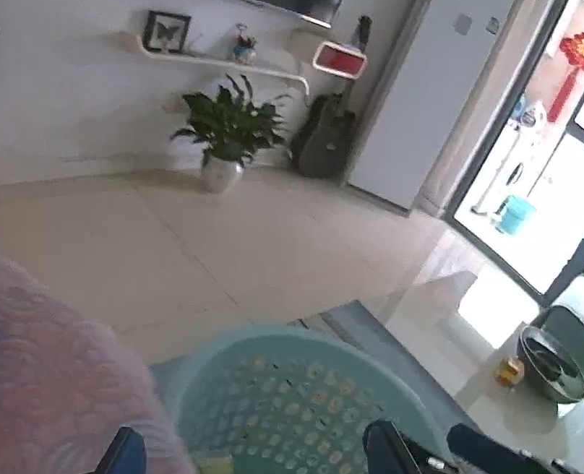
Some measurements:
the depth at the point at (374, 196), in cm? 276.5 centimeters, roughly.
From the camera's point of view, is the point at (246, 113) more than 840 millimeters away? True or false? True
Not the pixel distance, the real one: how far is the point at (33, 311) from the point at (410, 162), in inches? Straight line: 102.3 inches.
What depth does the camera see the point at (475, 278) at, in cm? It's roughly 142.4 centimeters from the lens.
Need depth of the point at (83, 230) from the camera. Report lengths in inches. It's roughly 58.1 inches from the lens.
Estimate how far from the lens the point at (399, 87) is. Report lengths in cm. 240.9 centimeters from the camera.
